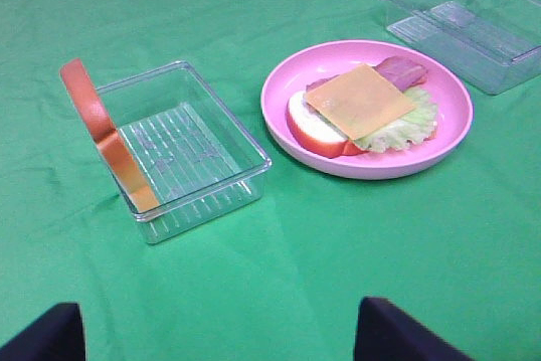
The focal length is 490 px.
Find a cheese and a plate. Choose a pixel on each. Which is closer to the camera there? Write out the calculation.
Cheese: at (358, 101), depth ≈ 51.0 cm
Plate: at (327, 59), depth ≈ 58.3 cm
Depths: 51.0 < 58.3
Closer: cheese
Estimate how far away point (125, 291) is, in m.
0.416
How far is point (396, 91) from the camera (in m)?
0.513
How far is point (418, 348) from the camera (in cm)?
9.1
